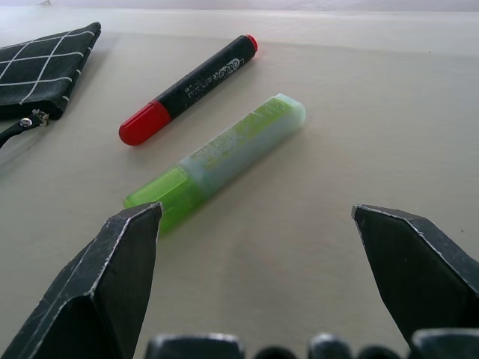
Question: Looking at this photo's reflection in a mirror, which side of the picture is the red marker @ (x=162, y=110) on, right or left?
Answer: right

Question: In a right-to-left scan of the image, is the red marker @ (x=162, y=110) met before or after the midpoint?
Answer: after

